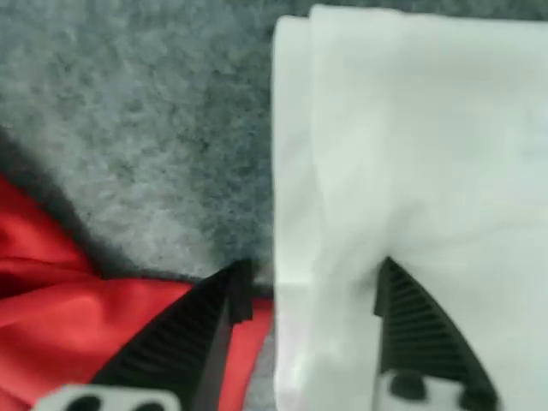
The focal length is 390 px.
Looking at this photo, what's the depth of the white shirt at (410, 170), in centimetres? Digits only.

11.1

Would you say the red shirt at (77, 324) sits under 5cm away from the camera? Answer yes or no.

no

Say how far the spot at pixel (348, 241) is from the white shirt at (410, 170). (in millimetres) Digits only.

28

